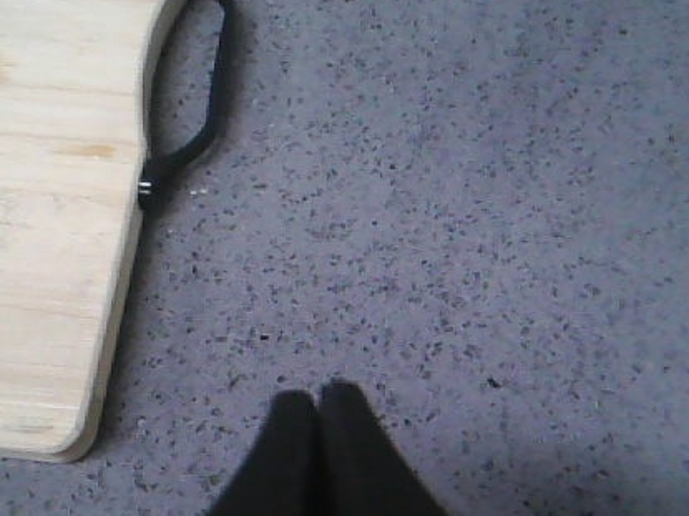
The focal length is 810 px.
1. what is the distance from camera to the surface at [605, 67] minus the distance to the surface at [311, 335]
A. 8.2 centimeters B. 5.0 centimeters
B
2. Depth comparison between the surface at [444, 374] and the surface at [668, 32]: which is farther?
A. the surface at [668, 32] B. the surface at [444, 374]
A
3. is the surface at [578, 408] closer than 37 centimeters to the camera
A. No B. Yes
B
